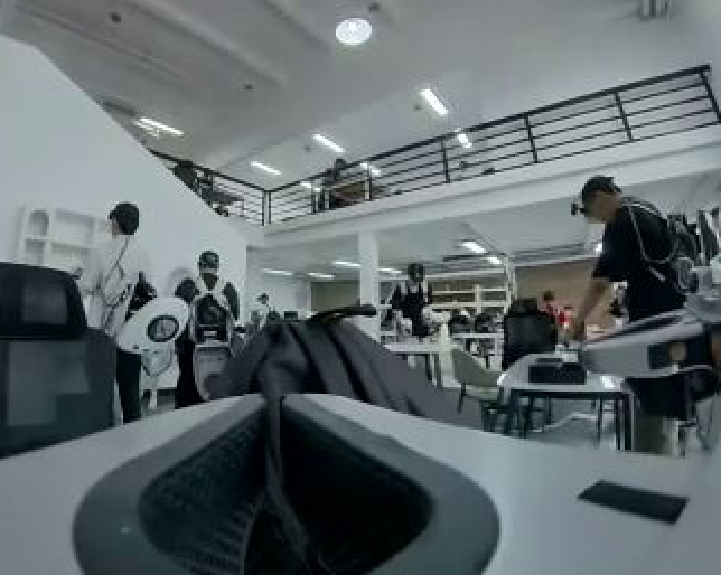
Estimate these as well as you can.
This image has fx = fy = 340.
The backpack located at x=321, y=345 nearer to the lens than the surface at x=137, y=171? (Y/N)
Y
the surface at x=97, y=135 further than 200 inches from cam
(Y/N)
N
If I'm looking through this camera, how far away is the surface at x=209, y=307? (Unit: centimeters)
227.8 centimeters
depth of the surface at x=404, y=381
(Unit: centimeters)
35.6 centimeters
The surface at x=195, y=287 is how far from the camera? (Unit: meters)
2.377 meters
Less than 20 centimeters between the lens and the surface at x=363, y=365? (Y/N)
N
